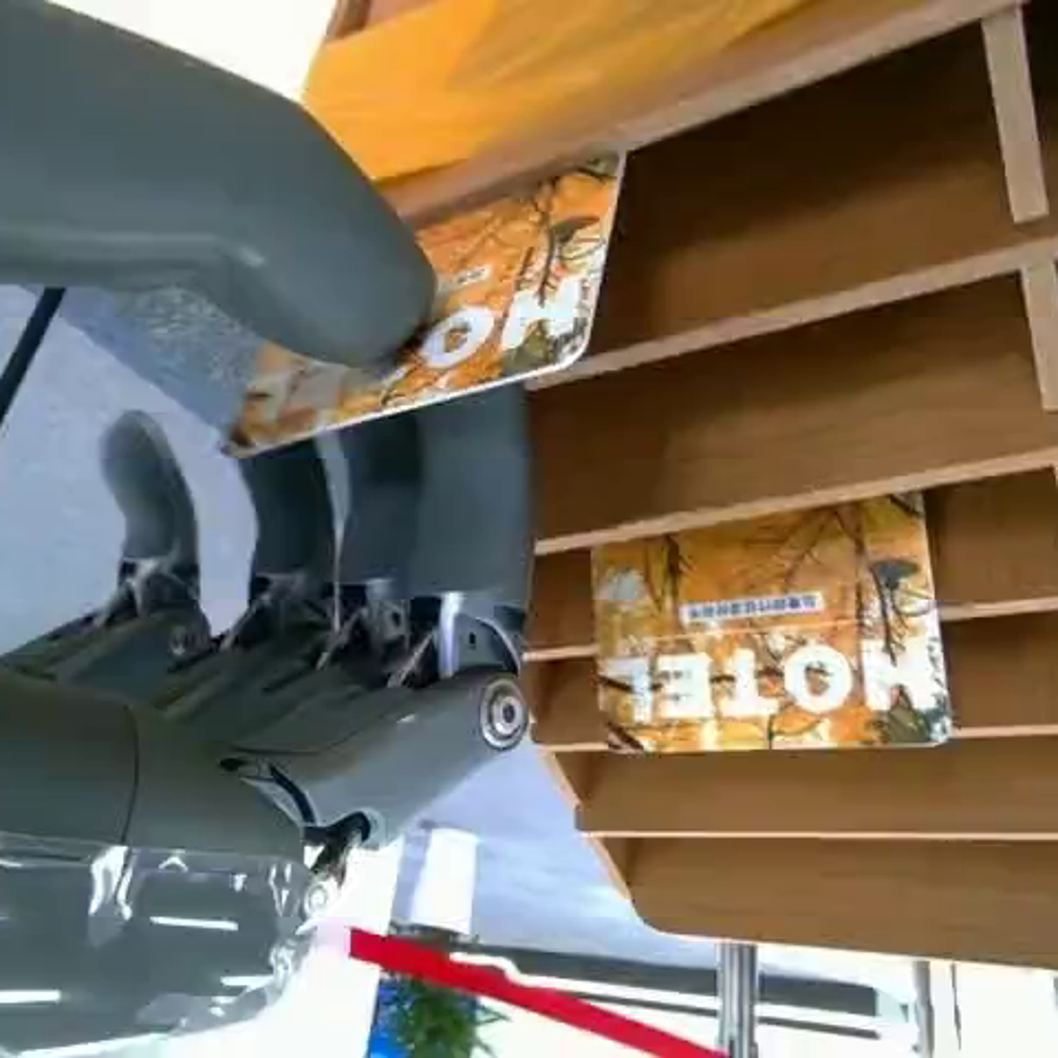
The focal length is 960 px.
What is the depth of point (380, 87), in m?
0.15
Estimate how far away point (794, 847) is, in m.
0.20
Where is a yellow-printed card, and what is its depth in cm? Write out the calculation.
Pixel: (768, 622)
Opposite edges: (599, 661), (935, 617)
Apparent size = √((935 - 599)² + (661 - 617)²) = 339 px
True size ≈ 5.1 cm
Distance from the camera = focal length × true size / apparent size = 960 × 5.1 / 339 = 14.4 cm
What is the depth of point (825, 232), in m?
0.12
